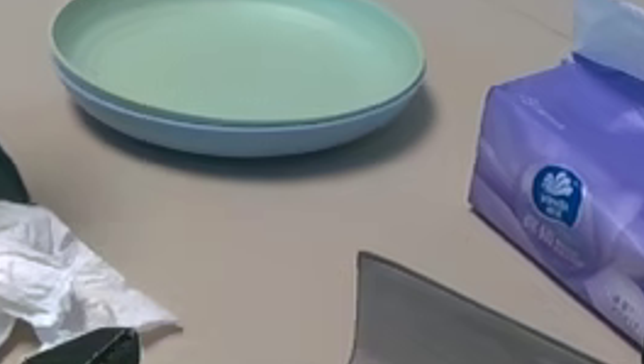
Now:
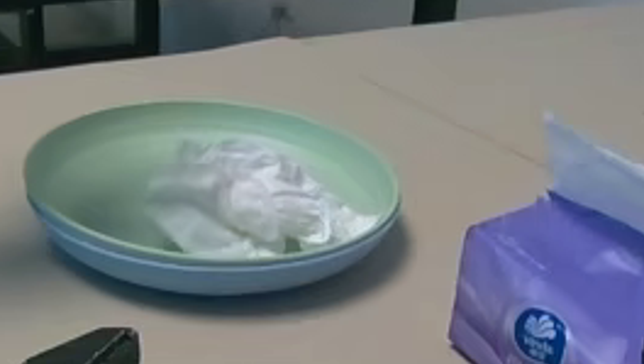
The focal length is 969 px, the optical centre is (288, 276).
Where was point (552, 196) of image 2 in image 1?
[576, 58]
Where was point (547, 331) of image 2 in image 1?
[564, 188]
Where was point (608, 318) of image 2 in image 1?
[626, 176]
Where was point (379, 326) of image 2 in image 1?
[400, 189]
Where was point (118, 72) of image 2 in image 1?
out of view
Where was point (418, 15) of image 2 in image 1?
out of view
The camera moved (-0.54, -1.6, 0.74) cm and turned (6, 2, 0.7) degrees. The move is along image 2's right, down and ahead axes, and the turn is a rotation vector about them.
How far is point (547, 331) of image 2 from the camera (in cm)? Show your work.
Same point in image 1: (564, 188)
Lens distortion: small
With the camera's turn undone = (564, 188) rotated by (-6, -2, -0.7) degrees = (526, 287)
Parallax in y = 287 − 331 = -44 px
Pixels from centre = 287 − 276 = 11 px
Depth = (focal length × move down − pixels from centre × move ahead) / parallax = (969 × (-1.6) − 11 × 0.74) / (-44) = (-1550.4 − 8.14) / (-44) = -1558.54 / (-44) = 35.4 cm
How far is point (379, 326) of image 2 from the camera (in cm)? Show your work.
Same point in image 1: (400, 189)
Lens distortion: small
With the camera's turn undone = (400, 189) rotated by (-6, -2, -0.7) degrees = (365, 290)
Parallax in y = 290 − 326 = -36 px
Pixels from centre = 290 − 276 = 14 px
Depth = (focal length × move down − pixels from centre × move ahead) / parallax = (969 × (-1.6) − 14 × 0.74) / (-36) = (-1550.4 − 10.36) / (-36) = -1560.76 / (-36) = 43.4 cm
